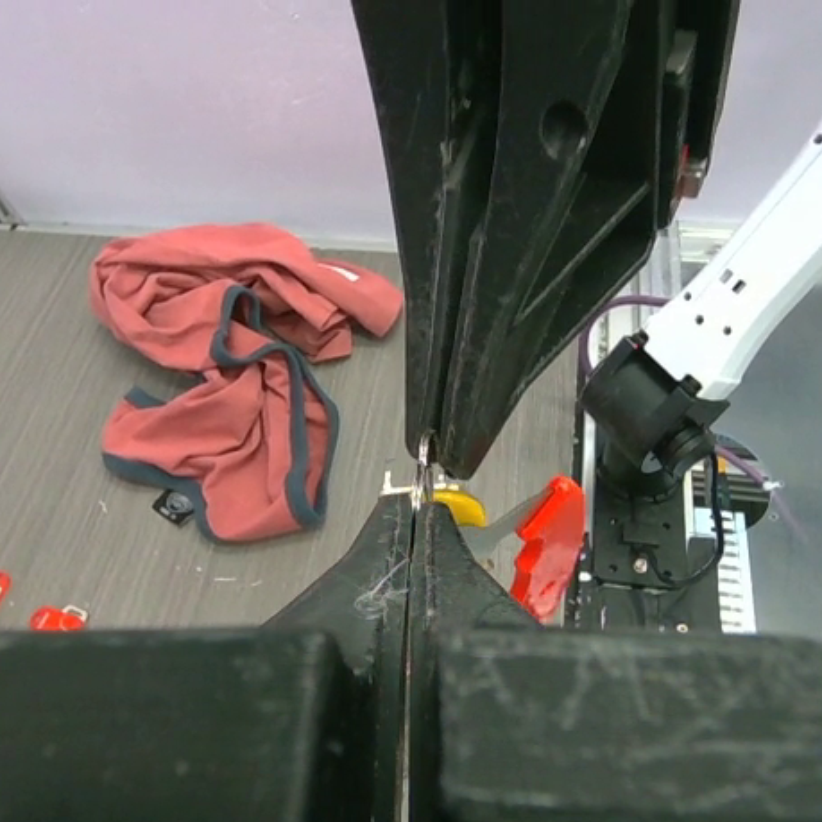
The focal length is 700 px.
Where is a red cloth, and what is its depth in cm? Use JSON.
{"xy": [244, 443], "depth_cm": 59.6}
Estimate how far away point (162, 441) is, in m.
0.599
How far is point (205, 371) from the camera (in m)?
0.603
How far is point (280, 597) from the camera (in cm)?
54.4
